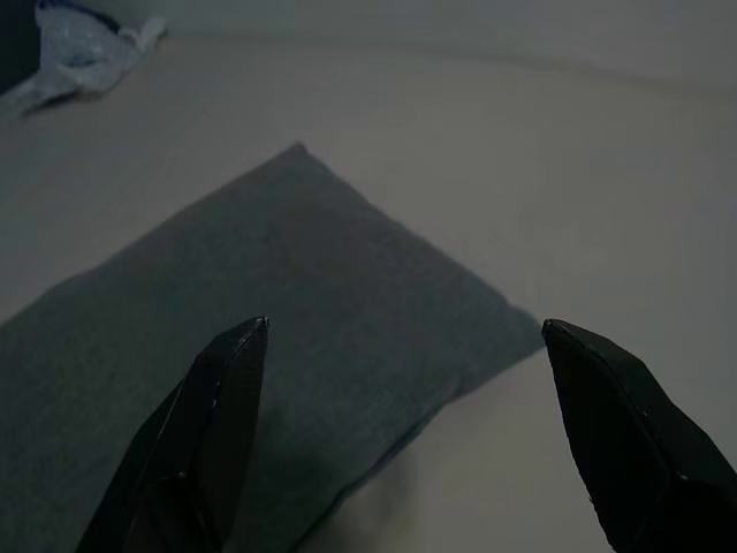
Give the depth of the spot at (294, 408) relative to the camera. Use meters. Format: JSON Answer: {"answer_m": 0.256}
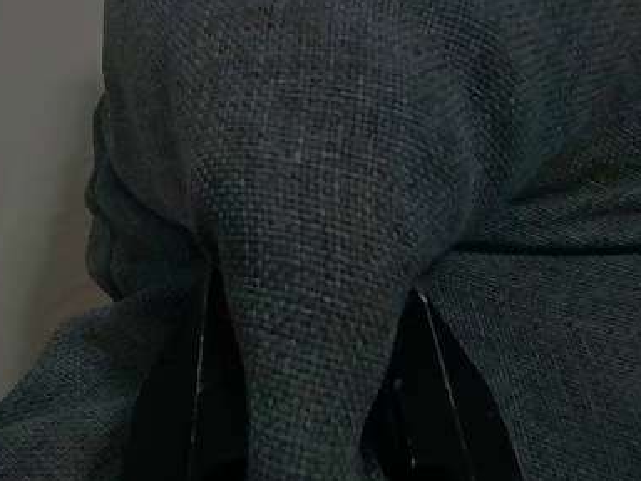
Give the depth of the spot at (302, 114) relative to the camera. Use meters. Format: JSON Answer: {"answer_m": 0.074}
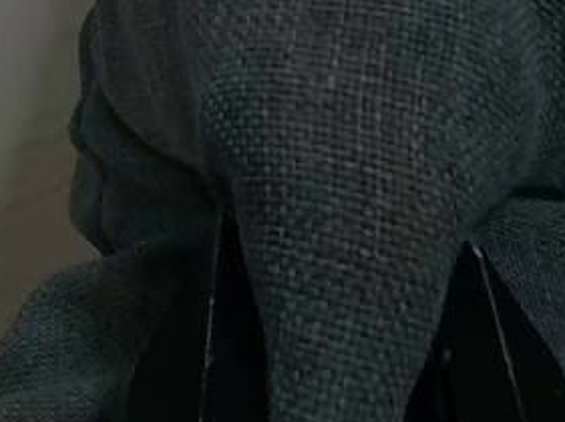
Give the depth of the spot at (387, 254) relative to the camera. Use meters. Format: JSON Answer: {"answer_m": 0.068}
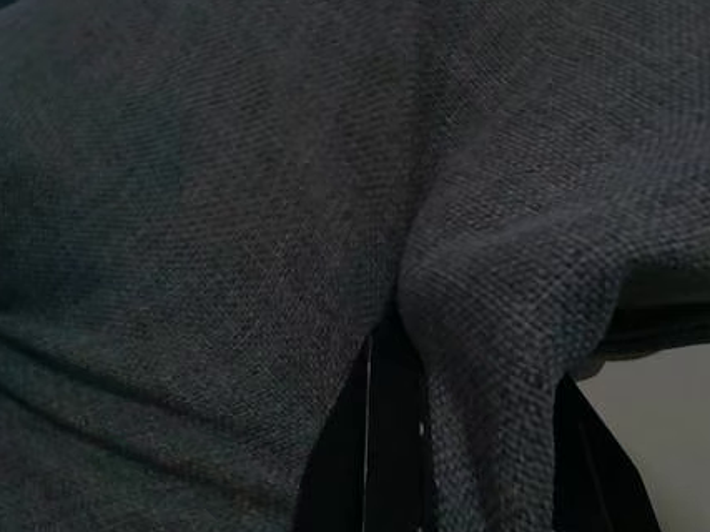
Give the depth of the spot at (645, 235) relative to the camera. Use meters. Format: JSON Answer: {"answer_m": 0.066}
